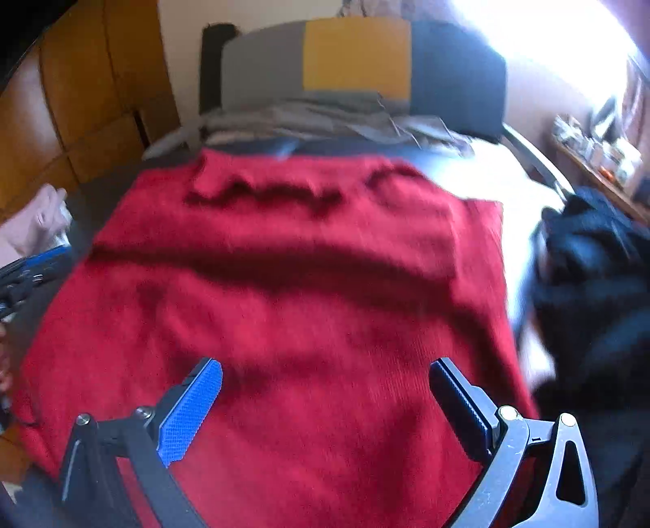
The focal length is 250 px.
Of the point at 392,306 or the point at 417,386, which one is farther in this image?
the point at 392,306

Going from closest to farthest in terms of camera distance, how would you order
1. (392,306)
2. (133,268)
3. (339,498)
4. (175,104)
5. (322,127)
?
(339,498)
(392,306)
(133,268)
(322,127)
(175,104)

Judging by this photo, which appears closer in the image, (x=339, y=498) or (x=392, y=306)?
(x=339, y=498)

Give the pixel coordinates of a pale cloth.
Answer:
[36,223]

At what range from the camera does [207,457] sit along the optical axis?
0.313 ft

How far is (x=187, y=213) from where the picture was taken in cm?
19.9

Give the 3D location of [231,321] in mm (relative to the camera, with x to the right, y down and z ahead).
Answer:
(-56, 22, 143)

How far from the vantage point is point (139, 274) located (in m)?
0.177

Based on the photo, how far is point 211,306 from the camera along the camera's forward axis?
149 mm

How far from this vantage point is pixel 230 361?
12.7 centimetres

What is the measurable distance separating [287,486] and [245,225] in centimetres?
17.2

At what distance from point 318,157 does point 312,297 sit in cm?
26.8

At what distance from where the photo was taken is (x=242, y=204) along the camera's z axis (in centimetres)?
20.7

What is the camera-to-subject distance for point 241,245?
17.2 centimetres

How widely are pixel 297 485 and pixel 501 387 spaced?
120 mm

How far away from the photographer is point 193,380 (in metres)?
0.085

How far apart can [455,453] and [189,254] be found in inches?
8.75

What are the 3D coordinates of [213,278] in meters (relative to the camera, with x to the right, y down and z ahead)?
(-0.077, -0.004, 0.164)
